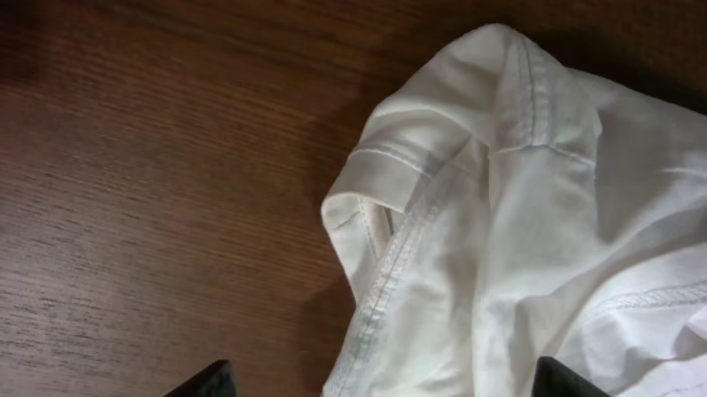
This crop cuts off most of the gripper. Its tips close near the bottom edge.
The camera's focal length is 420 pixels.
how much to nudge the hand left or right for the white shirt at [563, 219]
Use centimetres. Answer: right by 5.8 cm
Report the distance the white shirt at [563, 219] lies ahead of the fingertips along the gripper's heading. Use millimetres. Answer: 54 mm
